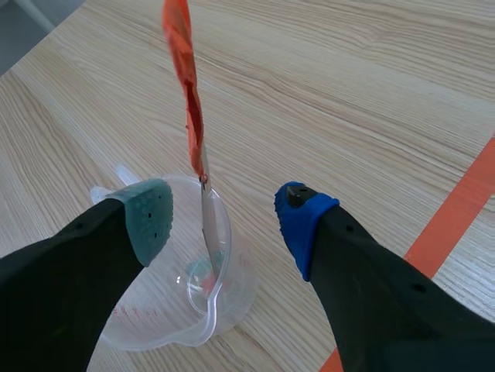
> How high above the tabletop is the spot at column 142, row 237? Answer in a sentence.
Measured up from the tabletop, the spot at column 142, row 237 is at 15.1 centimetres.
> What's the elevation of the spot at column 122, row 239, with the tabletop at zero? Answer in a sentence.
The spot at column 122, row 239 is 15.9 centimetres above the tabletop.
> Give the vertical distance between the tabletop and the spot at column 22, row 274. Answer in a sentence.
The spot at column 22, row 274 is 18.5 centimetres above the tabletop.
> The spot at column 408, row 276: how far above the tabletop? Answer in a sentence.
Relative to the tabletop, the height of the spot at column 408, row 276 is 15.9 centimetres.
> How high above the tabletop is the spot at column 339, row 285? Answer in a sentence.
Measured up from the tabletop, the spot at column 339, row 285 is at 14.6 centimetres.
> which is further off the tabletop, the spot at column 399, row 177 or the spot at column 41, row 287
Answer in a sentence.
Of the spot at column 399, row 177 and the spot at column 41, row 287, the spot at column 41, row 287 is higher.
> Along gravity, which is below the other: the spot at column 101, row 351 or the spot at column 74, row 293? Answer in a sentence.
Of the spot at column 101, row 351 and the spot at column 74, row 293, the spot at column 101, row 351 is lower.
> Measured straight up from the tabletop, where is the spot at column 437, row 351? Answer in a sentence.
The spot at column 437, row 351 is 17.3 centimetres above the tabletop.
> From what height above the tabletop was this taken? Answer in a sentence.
The lens's height over the tabletop is 22.3 centimetres.
